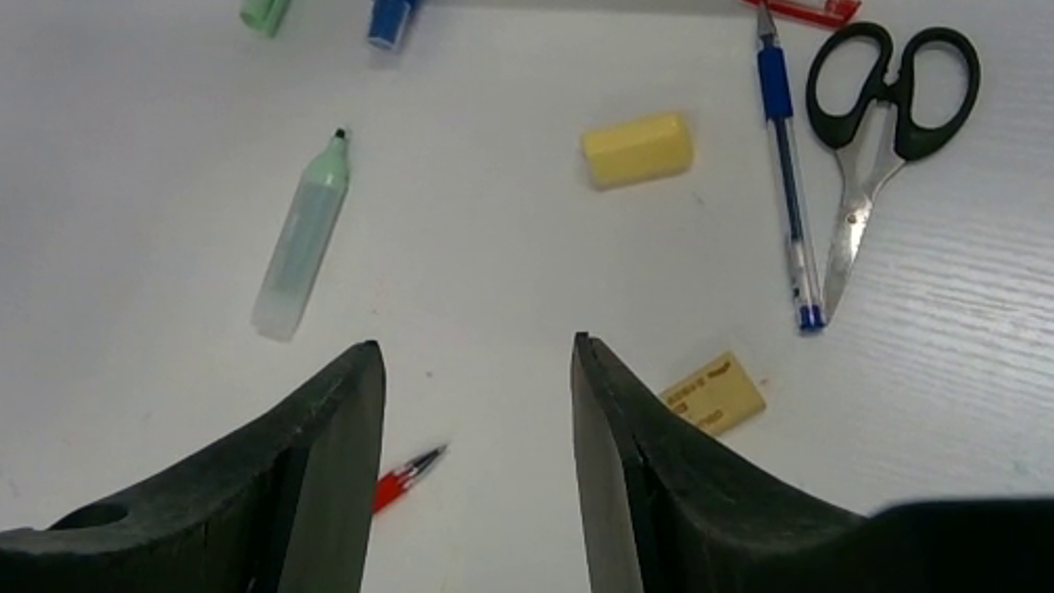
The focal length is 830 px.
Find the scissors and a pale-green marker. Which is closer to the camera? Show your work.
Scissors: pixel (906, 143), depth: about 29.5 cm
Pale-green marker: pixel (289, 278), depth: about 38.8 cm
Compare the depths: 29.5 < 38.8
Closer to the camera: scissors
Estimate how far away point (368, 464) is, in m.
0.12
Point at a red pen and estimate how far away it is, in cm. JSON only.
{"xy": [397, 481], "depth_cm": 33.8}
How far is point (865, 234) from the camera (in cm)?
29.6
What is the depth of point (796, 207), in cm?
30.4
